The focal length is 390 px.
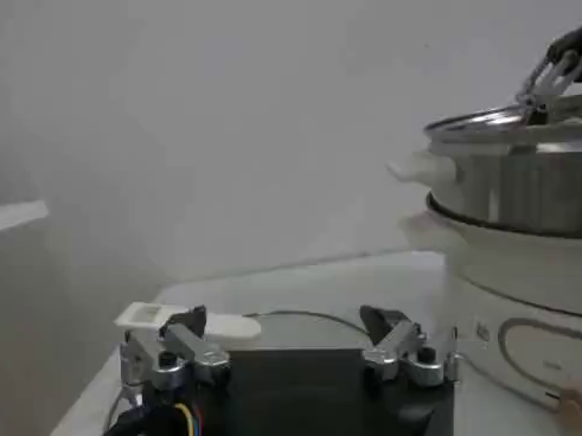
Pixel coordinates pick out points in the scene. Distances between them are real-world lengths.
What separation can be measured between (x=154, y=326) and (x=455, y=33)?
59.0 cm

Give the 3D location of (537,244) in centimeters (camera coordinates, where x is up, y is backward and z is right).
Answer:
(-1.8, -27.0, 16.2)

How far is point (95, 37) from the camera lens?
0.617 m

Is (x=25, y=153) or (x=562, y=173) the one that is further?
(x=25, y=153)

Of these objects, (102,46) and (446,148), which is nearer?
(446,148)

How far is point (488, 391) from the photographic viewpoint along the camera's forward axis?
1.091ft

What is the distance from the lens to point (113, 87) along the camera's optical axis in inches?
25.09

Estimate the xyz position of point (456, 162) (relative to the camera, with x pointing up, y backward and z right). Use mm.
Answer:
(42, -311, 127)

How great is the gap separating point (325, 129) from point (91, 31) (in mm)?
414

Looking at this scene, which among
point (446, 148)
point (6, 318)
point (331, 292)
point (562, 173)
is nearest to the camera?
point (562, 173)

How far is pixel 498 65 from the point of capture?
0.620 metres

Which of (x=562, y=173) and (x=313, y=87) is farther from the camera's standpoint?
(x=313, y=87)

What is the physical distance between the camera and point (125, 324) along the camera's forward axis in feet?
1.181

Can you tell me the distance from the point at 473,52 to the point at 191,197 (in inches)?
19.92

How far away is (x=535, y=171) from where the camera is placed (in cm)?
26.0

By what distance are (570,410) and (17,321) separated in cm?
90.0

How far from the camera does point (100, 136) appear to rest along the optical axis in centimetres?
66.0

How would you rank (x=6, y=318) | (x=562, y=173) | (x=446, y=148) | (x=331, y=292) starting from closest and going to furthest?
(x=562, y=173) < (x=446, y=148) < (x=331, y=292) < (x=6, y=318)

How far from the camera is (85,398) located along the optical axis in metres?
0.415

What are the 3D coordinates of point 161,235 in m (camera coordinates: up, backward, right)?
(-0.032, -0.705, -0.238)

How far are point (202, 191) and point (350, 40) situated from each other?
1.123 ft

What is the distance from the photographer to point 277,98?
639mm

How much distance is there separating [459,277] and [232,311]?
339 millimetres
